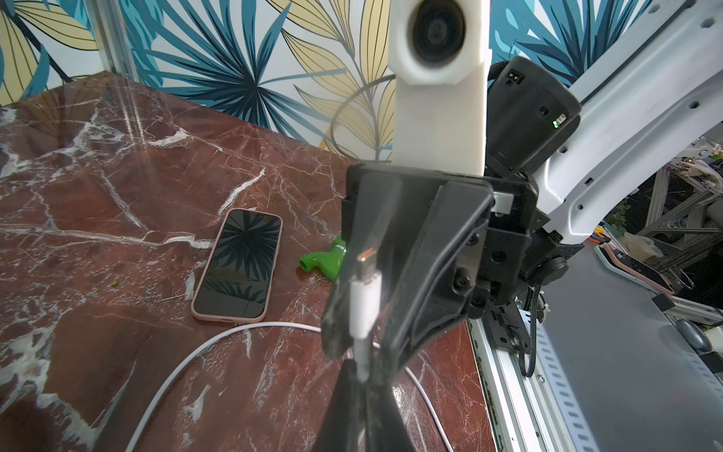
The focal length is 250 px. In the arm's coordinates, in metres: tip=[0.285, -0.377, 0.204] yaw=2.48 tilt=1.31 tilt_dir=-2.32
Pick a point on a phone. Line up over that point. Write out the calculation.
Phone: at (239, 269)
Spot straight below the gripper: (361, 367)
Error right in the picture ≈ -0.094 m
Error up in the picture ≈ 0.151 m
Picture right, in the arm's axes = (cos(yaw), sin(yaw)) = (cos(2.48), sin(2.48)) = (-0.789, 0.614)
Picture up, in the arm's axes = (-sin(yaw), cos(yaw)) = (-0.614, -0.789)
Move = error right × picture right + error up × picture up = -0.094 × (-0.789, 0.614) + 0.151 × (-0.614, -0.789) = (-0.019, -0.177) m
Goal = tip + move = (0.285, -0.377) + (-0.019, -0.177) = (0.266, -0.554) m
Length of the move = √((-0.019)² + (-0.177)²) = 0.178 m
Lined up to begin with (within 0.02 m)? 0.178 ≥ 0.02, so no
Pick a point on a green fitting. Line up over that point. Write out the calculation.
Green fitting: at (324, 261)
Spot straight below the gripper: (361, 367)
Error right in the picture ≈ 0.004 m
Error up in the picture ≈ 0.181 m
Picture right, in the arm's axes = (cos(yaw), sin(yaw)) = (cos(2.48), sin(2.48)) = (-0.789, 0.614)
Picture up, in the arm's axes = (-sin(yaw), cos(yaw)) = (-0.614, -0.789)
Move = error right × picture right + error up × picture up = 0.004 × (-0.789, 0.614) + 0.181 × (-0.614, -0.789) = (-0.114, -0.140) m
Goal = tip + move = (0.285, -0.377) + (-0.114, -0.140) = (0.171, -0.517) m
Length of the move = √((-0.114)² + (-0.140)²) = 0.181 m
Lined up to begin with (within 0.02 m)? 0.181 ≥ 0.02, so no
